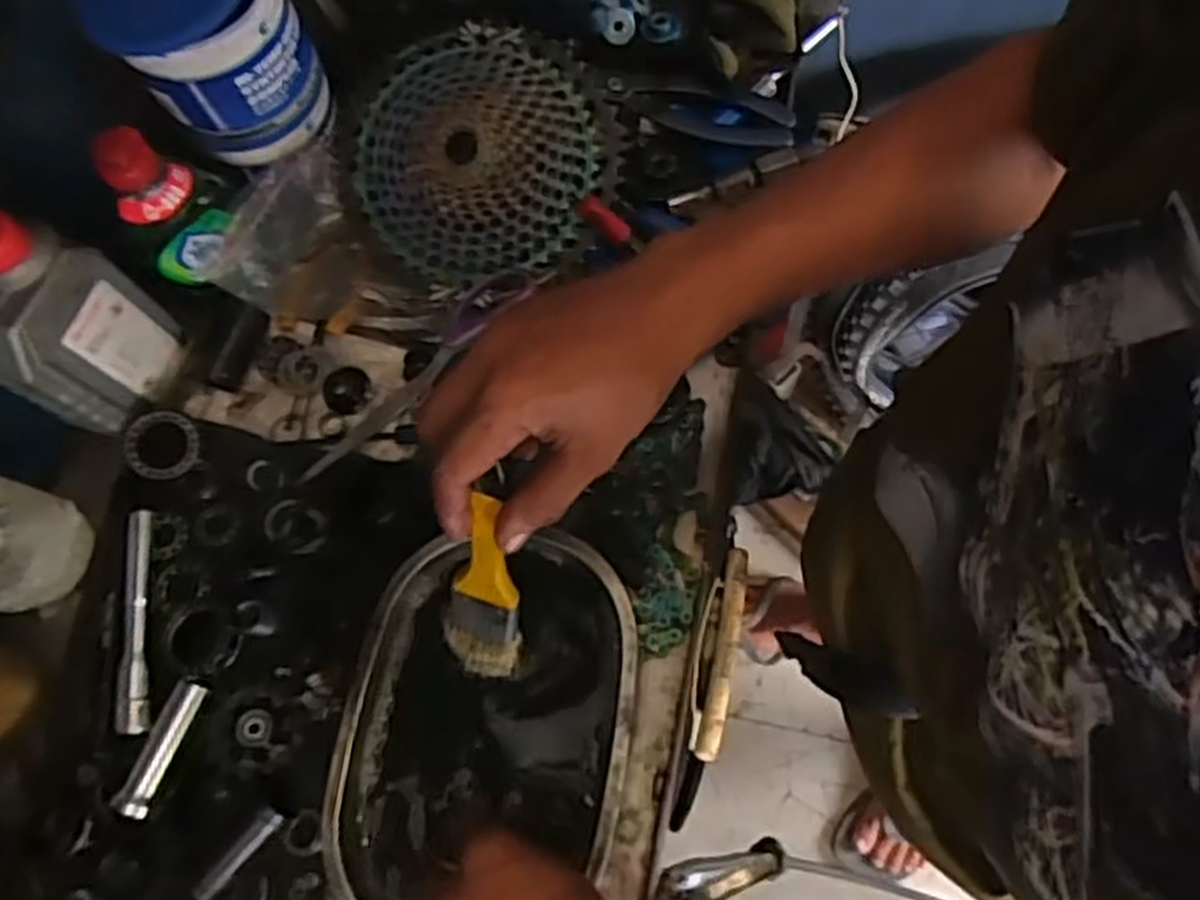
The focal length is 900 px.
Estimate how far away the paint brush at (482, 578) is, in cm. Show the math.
Edge pixels: (482, 493), (481, 678)
True span across the view ≈ 9.5 cm
Apparent span = √((482 − 481)² + (678 − 493)²) = 185 px
Distance from the camera = focal length × true span ÷ apparent span = 900 × 9.5 ÷ 185 = 46.2 cm
